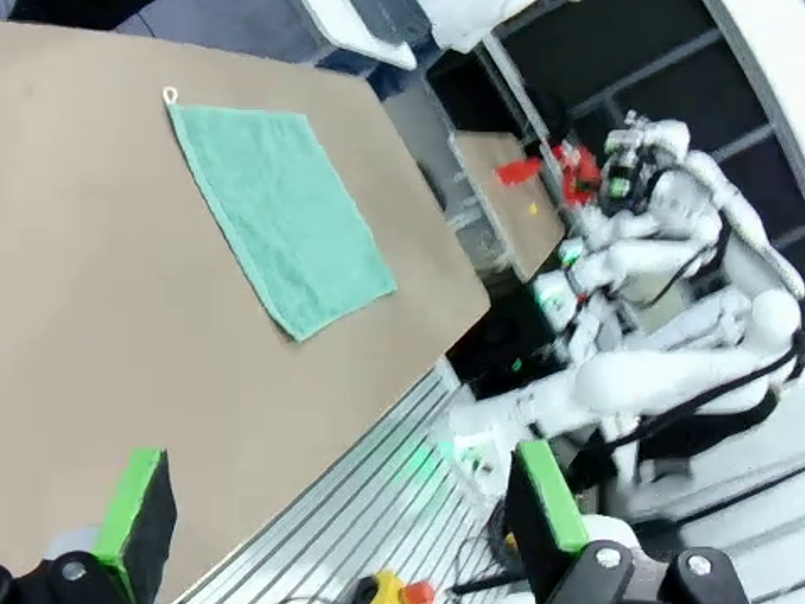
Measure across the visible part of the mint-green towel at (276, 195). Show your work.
Real size ≈ 32.8 cm
Edge pixels: (229, 109), (343, 316)
Apparent size = √((343 − 229)² + (316 − 109)²) = 236 px
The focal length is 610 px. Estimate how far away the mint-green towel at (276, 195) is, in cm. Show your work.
Distance from the camera = focal length × real size ÷ apparent size = 610 × 32.8 ÷ 236 = 84.8 cm
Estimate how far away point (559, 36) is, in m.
3.997
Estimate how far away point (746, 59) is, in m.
3.368
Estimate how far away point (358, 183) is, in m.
1.053
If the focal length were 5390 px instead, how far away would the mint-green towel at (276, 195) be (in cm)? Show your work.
Distance from the camera = focal length × real size ÷ apparent size = 5390 × 32.8 ÷ 236 = 749.1 cm
